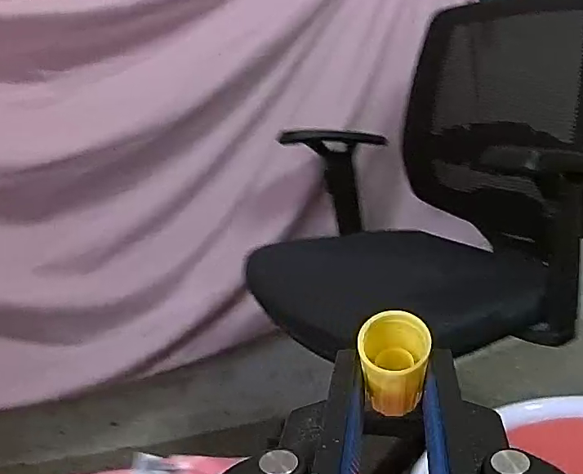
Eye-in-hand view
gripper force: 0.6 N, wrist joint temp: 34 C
**Is the pink sheet at (x=57, y=144) farther from the camera than pixel (x=393, y=57)?**
nope

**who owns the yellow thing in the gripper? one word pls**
Unknown

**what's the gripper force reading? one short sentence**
The gripper force reads 0.6 N.

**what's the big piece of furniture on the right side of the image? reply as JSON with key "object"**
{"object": "office chair"}

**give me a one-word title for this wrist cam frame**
Grasp

**Range to the black chair at (x=466, y=194) (mm)?**
The distance from the camera to the black chair at (x=466, y=194) is 941 millimeters.

